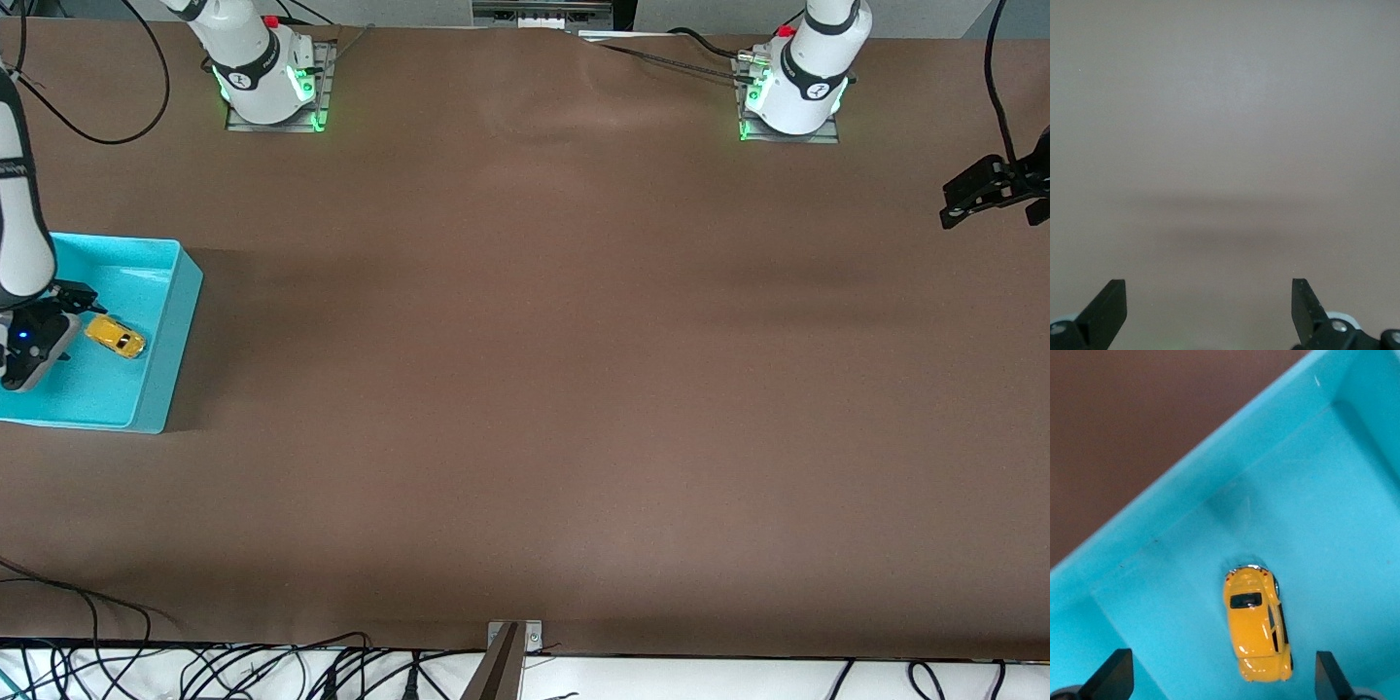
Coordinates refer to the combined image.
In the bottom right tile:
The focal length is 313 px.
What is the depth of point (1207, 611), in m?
0.288
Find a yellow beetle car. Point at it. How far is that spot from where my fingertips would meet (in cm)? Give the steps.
Where the fingertips would meet: pixel (1227, 657), depth ≈ 16.4 cm
Yellow beetle car: pixel (1257, 624), depth ≈ 23.7 cm
Forward = object depth - fingertip depth = 23.7 - 16.4 = 7.3 cm
Right of the fingertips ≈ 1.9 cm
Down from the fingertips ≈ 0.1 cm
Distance = √(forward² + right² + down²) = √(7.3² + 1.9² + 0.1²) = 7.5 cm
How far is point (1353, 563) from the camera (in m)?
0.253
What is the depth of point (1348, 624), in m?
0.265
